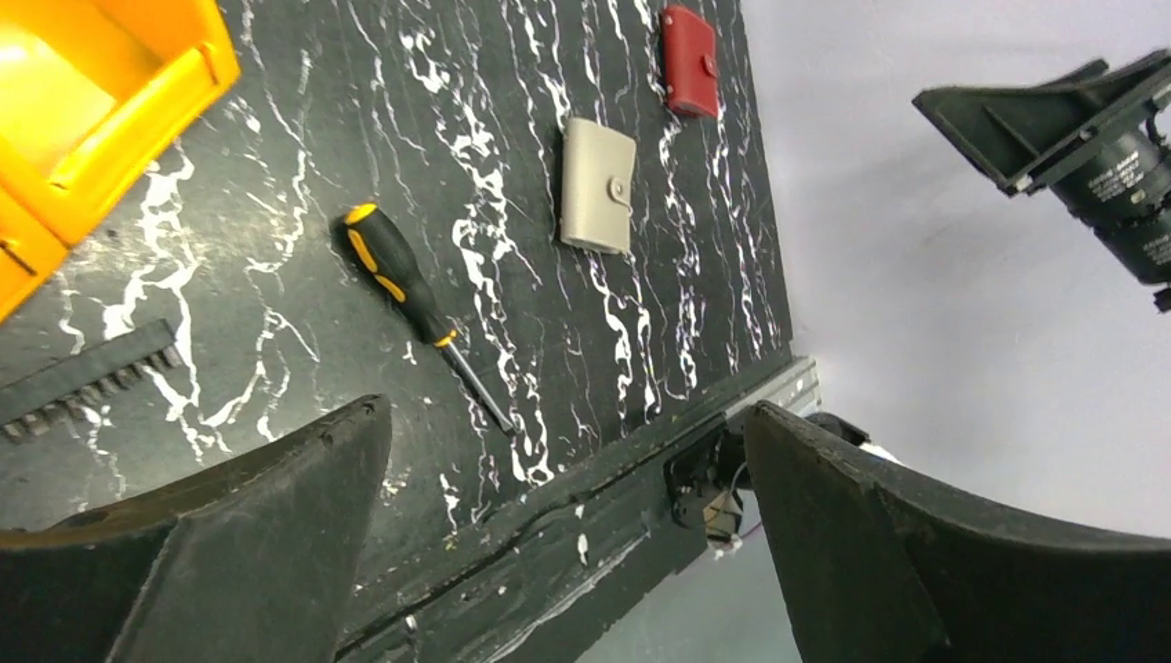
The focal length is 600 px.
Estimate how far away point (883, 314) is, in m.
0.79
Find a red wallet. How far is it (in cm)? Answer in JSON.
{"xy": [689, 35], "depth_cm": 63.7}
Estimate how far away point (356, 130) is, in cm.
38.1
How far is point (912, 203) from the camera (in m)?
0.73
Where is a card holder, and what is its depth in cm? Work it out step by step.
Location: (599, 148)
Endpoints: (593, 250), (601, 126)
Span in pixels = √((601 - 593)² + (250 - 126)²) = 124 px
True span ≈ 10.9 cm
Distance = focal length × true span / span in pixels = 600 × 10.9 / 124 = 52.7 cm
